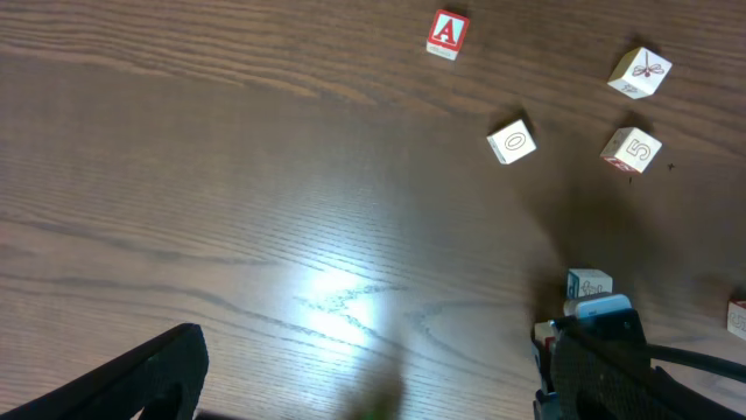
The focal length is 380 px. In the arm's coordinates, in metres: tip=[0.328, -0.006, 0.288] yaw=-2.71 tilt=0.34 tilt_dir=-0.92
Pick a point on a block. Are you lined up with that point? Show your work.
Block: at (644, 68)
Going straight down, the gripper lands at: (397, 207)
Gap right in the picture ≈ 0.211 m
Gap up in the picture ≈ 0.128 m
Picture right, in the arm's axes = (cos(yaw), sin(yaw)) = (cos(-2.71), sin(-2.71)) = (-0.908, -0.418)
Picture up, in the arm's axes = (-sin(yaw), cos(yaw)) = (0.418, -0.908)
Move = gap right × picture right + gap up × picture up = 0.211 × (-0.908, -0.418) + 0.128 × (0.418, -0.908) = (-0.138, -0.204) m
Target = tip + move = (0.328, -0.006) + (-0.138, -0.204) = (0.190, -0.210) m
Length of the move = √((-0.138)² + (-0.204)²) = 0.246 m
Lined up (within 0.02 m)? 0.246 ≥ 0.02, so no
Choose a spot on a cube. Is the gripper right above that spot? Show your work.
Cube: at (511, 141)
Going straight down, the gripper lands at: (397, 207)
Gap right in the picture ≈ 0.103 m
Gap up in the picture ≈ 0.065 m
Picture right, in the arm's axes = (cos(yaw), sin(yaw)) = (cos(-2.71), sin(-2.71)) = (-0.908, -0.418)
Picture up, in the arm's axes = (-sin(yaw), cos(yaw)) = (0.418, -0.908)
Move = gap right × picture right + gap up × picture up = 0.103 × (-0.908, -0.418) + 0.065 × (0.418, -0.908) = (-0.066, -0.102) m
Target = tip + move = (0.328, -0.006) + (-0.066, -0.102) = (0.262, -0.108) m
Length of the move = √((-0.066)² + (-0.102)²) = 0.121 m
Lined up (within 0.02 m)? 0.121 ≥ 0.02, so no
